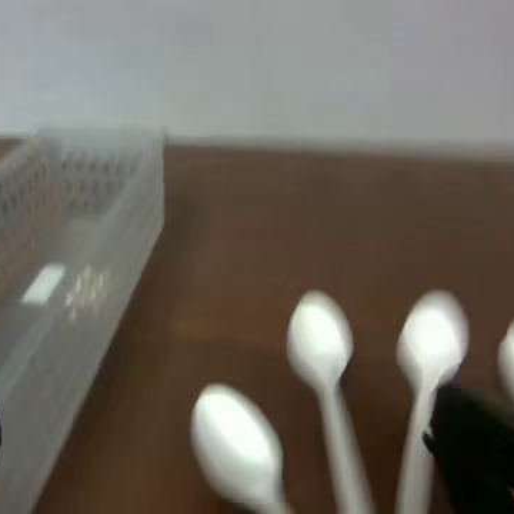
Tell me if the long white plastic spoon @ column 233, row 436 is on the right or left side of the gripper as shown in the photo.
right
Will moving the gripper forward by 0.18 m overshoot the long white plastic spoon @ column 233, row 436 at the fingertips?
Yes
